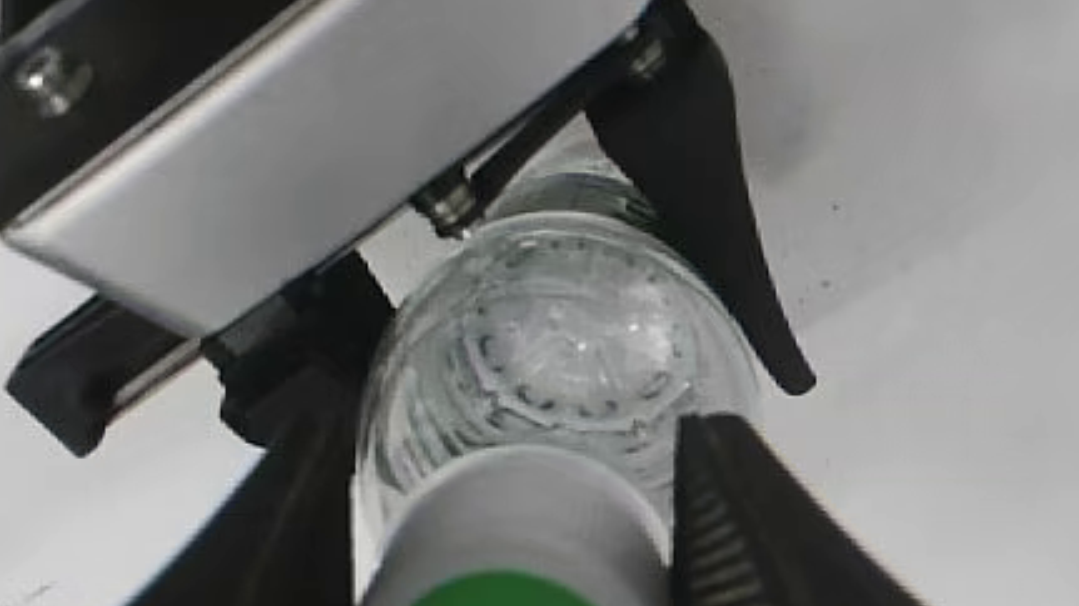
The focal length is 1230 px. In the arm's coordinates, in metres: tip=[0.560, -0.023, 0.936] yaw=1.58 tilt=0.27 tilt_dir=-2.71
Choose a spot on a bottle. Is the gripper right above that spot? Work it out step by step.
Bottle: pixel (539, 371)
Going straight down, the gripper lands at: (520, 509)
Error right in the image ≈ -0.002 m
Error up in the image ≈ -0.001 m
Image right, in the arm's axes = (cos(yaw), sin(yaw)) = (cos(1.58), sin(1.58)) = (-0.009, 1.000)
Image up, in the arm's axes = (-sin(yaw), cos(yaw)) = (-1.000, -0.009)
Move = error right × image right + error up × image up = -0.002 × (-0.009, 1.000) + (-0.001) × (-1.000, -0.009) = (0.001, -0.002) m
Goal = tip + move = (0.560, -0.023) + (0.001, -0.002) = (0.561, -0.025) m
Distance to move = √(0.001² + (-0.002)²) = 0.002 m
Lined up (within 0.02 m)? 0.002 < 0.02, so yes
